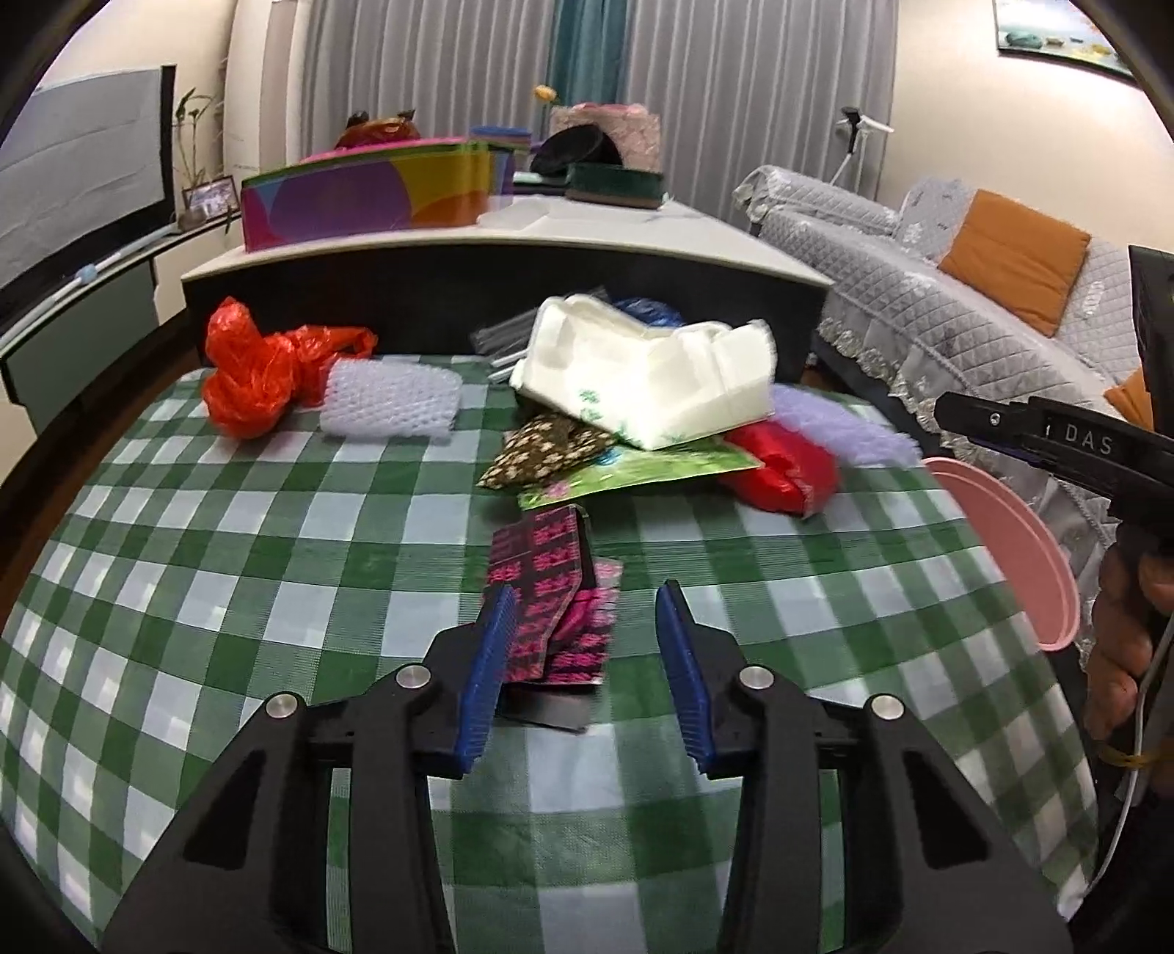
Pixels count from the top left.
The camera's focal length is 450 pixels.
The depth of the brown flowered pouch is 20.9 cm.
The depth of the green foil wrapper is 20.9 cm.
The depth of the creased cream plastic bag at (654, 382) is 25.6 cm.
The depth of the crumpled orange-red plastic bag at (257, 375) is 21.5 cm.
The depth of the table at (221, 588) is 15.9 cm.
Along its longest axis, the brown flowered pouch measures 5.7 cm.
Going straight from the creased cream plastic bag at (654, 382) to the green foil wrapper at (646, 470) covers 7.1 cm.
